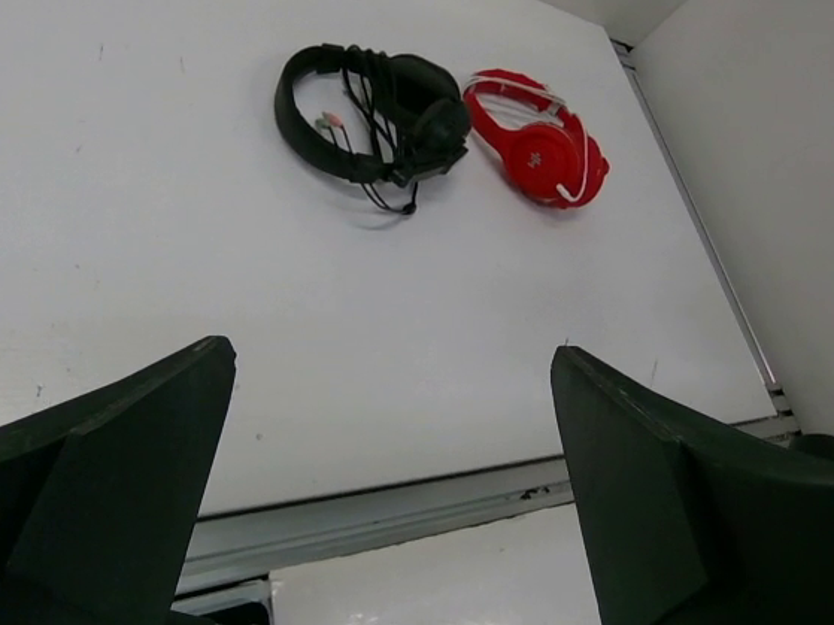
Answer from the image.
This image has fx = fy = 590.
Operator: Moving the center of a region of interest from the red headphones at (557, 164) over to the black headphones at (405, 87), is the horizontal move to the left or right?
Robot: Left
Operator: Suppose the red headphones at (557, 164) gets bumped leftward in the photo. Does that move it toward the centre?
Robot: Yes
